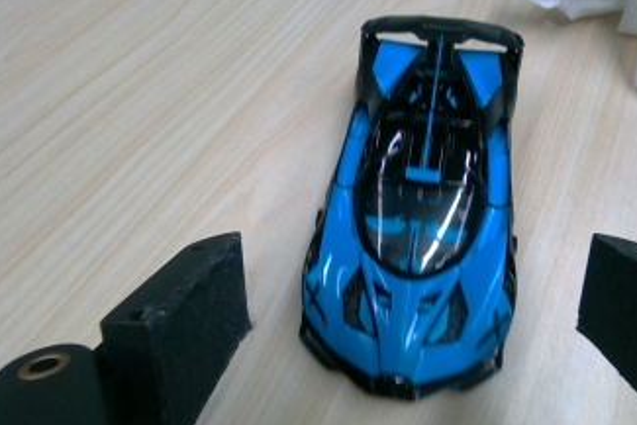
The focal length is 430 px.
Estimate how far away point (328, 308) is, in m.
0.132
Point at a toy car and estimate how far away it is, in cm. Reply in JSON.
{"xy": [408, 283], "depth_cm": 13.3}
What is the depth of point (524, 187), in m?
0.178
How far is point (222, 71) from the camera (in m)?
0.216
